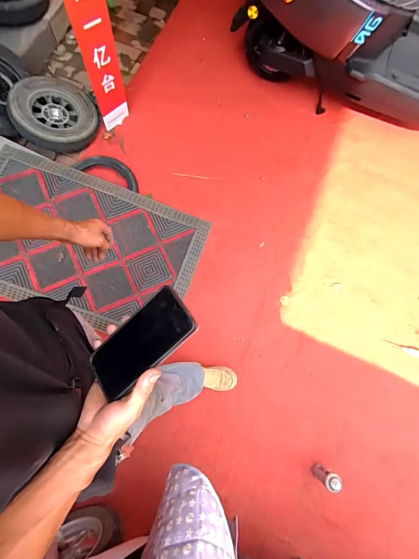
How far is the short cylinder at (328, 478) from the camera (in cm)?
125.5
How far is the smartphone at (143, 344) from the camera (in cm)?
41.8
